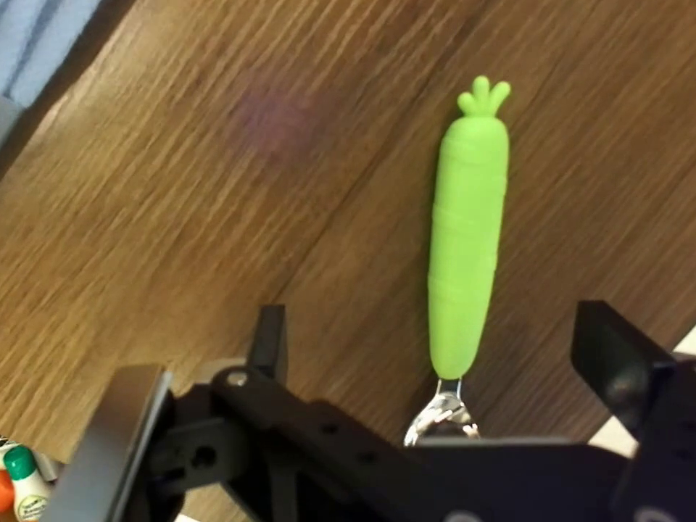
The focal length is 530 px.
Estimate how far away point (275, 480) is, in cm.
9.6
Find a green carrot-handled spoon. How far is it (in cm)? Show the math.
Location: (463, 259)
Endpoints: (430, 259), (496, 267)
Apparent span = √((496 - 430)² + (267 - 259)²) = 66 px
Actual span ≈ 2.2 cm
Distance from the camera = focal length × actual span / apparent span = 530 × 2.2 / 66 = 17.7 cm
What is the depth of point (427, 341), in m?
0.190
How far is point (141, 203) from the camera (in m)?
0.159
